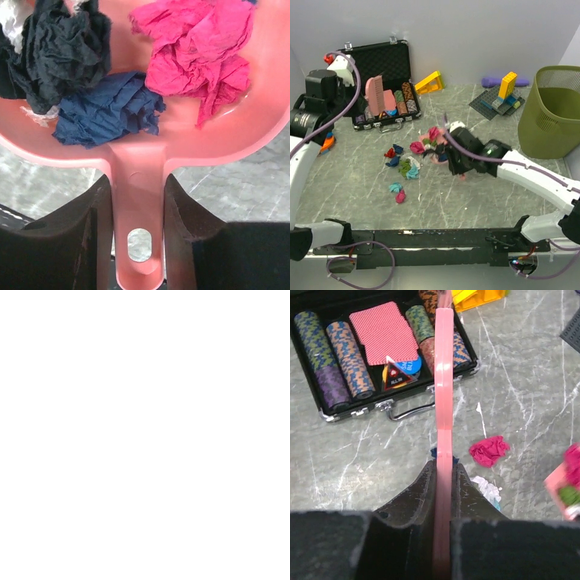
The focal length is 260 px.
### nearer the camera? the brush at (443, 381) or pixel (544, 355)
Format: JSON
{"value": "brush at (443, 381)"}

### Which lies at the greater depth: pixel (390, 445) or pixel (517, 313)? Format: JSON
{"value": "pixel (517, 313)"}

### Is pixel (503, 369) in excess of 1 m from the lens? Format: JSON
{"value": false}

### I'd like the distance from the camera to pixel (536, 303). Report lengths in m. Roughly is fine. Format: JSON
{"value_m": 0.59}

### Estimate how far from the lens pixel (444, 466) is. Report lengths in m. Roughly is fine. Format: JSON
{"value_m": 0.13}

### Find the distance between pixel (539, 373) and the camera. Report lengths in m. Roughly is fine. Format: JSON
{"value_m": 0.55}

